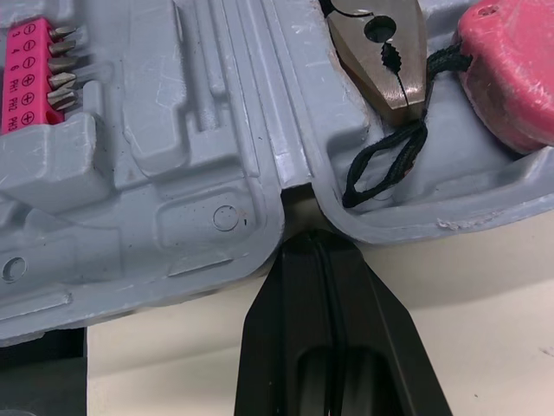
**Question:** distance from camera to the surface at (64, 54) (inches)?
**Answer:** about 4.9 in

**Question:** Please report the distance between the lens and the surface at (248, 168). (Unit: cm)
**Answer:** about 8.9 cm

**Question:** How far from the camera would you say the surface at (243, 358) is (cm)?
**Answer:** about 6.0 cm

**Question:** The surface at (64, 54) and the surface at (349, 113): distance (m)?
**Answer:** about 0.110 m

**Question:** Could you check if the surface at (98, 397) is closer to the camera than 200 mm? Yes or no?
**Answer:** yes

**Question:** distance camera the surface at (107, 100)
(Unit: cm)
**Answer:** about 11.8 cm

